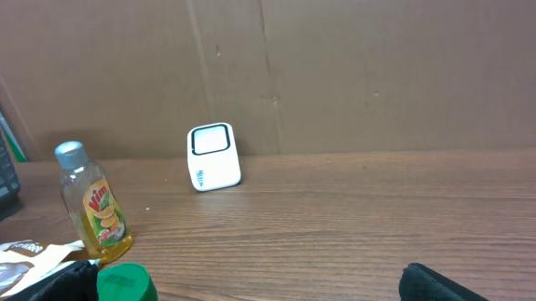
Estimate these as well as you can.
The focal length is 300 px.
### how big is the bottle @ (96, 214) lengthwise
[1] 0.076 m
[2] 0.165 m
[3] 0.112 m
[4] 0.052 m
2

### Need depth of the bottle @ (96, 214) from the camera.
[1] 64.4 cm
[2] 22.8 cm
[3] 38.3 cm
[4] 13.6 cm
3

